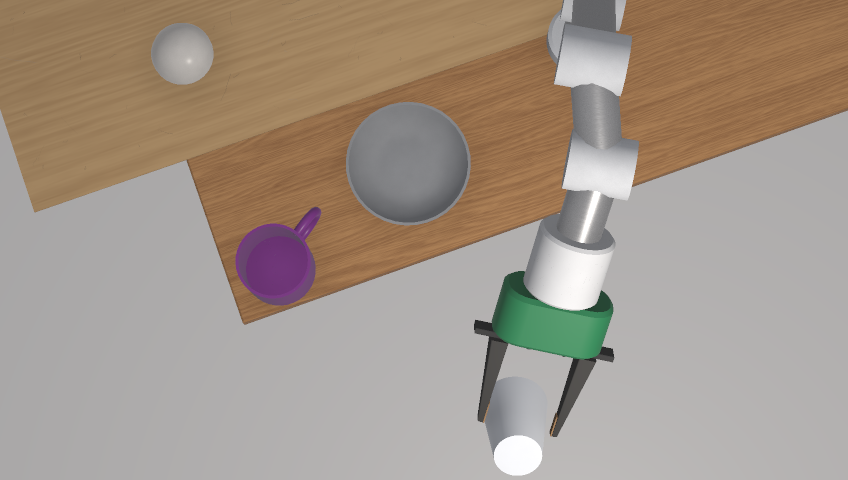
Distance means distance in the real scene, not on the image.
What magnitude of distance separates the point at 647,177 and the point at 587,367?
34.5 cm

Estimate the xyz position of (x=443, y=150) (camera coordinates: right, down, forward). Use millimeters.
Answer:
(21, -97, 2039)

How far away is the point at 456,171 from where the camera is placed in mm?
2028

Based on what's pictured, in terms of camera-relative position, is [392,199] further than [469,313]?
No

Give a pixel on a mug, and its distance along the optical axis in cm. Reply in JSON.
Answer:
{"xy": [278, 261], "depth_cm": 202.9}

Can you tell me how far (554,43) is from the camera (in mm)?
2023

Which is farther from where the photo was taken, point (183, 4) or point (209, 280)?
point (209, 280)

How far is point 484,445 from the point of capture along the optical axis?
8.561 feet

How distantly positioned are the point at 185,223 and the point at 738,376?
80.5cm

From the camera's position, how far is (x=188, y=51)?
1.99 metres

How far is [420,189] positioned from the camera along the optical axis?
2.04m

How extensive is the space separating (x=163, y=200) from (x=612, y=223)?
2.083 feet

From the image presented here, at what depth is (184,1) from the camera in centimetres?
206.5

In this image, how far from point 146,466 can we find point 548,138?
0.88 m

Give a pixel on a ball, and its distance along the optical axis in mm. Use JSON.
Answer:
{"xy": [182, 53], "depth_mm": 1991}

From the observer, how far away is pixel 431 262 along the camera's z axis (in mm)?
2640

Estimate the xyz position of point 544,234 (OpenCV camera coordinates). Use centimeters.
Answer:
(10.9, -0.5, 170.0)

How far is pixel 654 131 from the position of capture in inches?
80.65

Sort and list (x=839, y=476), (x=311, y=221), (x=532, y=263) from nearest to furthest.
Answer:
(x=532, y=263), (x=311, y=221), (x=839, y=476)
